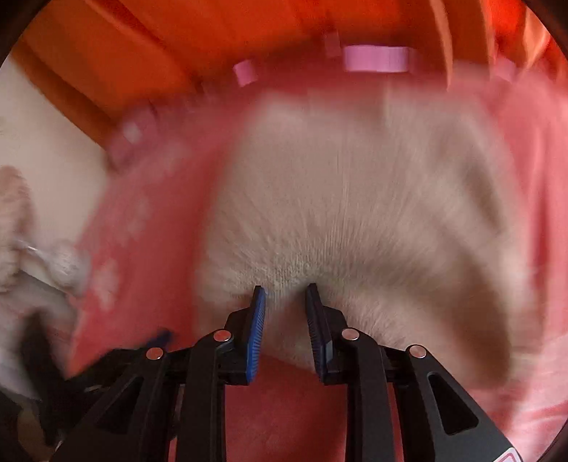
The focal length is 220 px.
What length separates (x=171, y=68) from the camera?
0.390 m

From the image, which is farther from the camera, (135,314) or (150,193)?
(150,193)

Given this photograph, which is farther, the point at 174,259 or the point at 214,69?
the point at 214,69

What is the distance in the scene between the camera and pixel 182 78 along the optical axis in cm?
43.6

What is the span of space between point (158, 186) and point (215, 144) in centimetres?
15.1

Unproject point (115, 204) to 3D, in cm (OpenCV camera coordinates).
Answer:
(-46.2, -7.5, 47.8)

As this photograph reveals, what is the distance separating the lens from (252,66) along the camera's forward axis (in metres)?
0.414

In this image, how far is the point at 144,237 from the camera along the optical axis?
358 mm

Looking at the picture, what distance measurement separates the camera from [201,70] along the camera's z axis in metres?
0.425

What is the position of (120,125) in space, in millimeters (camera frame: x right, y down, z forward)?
(-498, -327, 486)

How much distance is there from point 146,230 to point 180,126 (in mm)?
254

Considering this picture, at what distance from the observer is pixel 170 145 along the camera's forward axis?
42.5 centimetres

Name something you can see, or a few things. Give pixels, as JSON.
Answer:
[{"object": "cream wall", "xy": [38, 139]}]

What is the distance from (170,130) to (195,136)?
0.139 m

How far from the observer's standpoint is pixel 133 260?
1.168 feet

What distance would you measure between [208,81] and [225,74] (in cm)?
5.1

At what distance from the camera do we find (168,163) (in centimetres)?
40.1

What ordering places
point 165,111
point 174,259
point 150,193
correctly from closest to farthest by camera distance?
1. point 174,259
2. point 150,193
3. point 165,111
